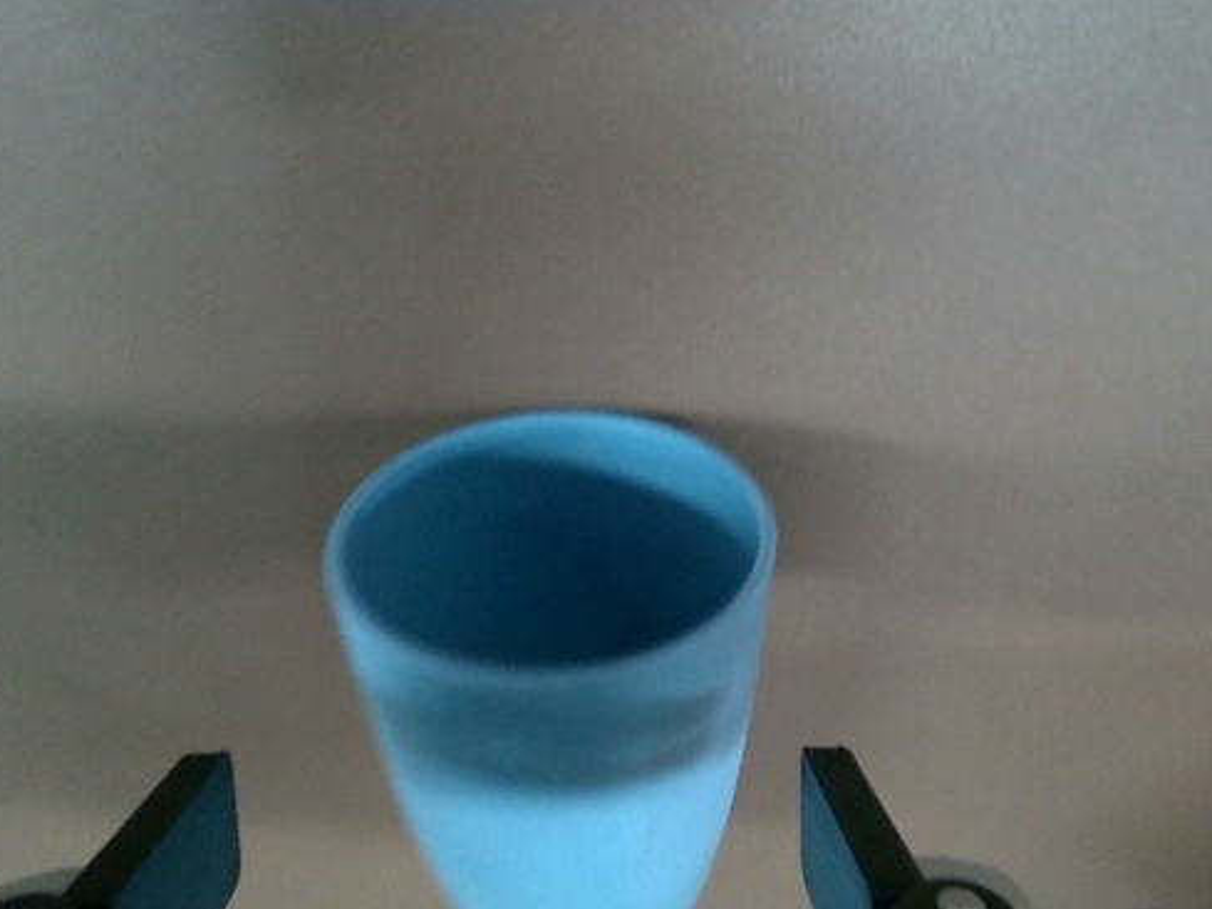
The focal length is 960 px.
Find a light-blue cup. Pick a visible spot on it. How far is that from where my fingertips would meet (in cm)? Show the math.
Where the fingertips would meet: pixel (520, 766), depth ≈ 16.4 cm
Light-blue cup: pixel (546, 580), depth ≈ 21.3 cm
Ahead = object depth - fingertip depth = 21.3 - 16.4 = 4.9 cm
Right of the fingertips ≈ 0.3 cm
Down from the fingertips ≈ -2.3 cm
Straight-line distance = √(ahead² + right² + down²) = √(4.9² + 0.3² + (-2.3)²) = 5.4 cm
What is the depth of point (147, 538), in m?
0.22
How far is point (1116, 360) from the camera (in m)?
0.18
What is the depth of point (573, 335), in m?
0.19
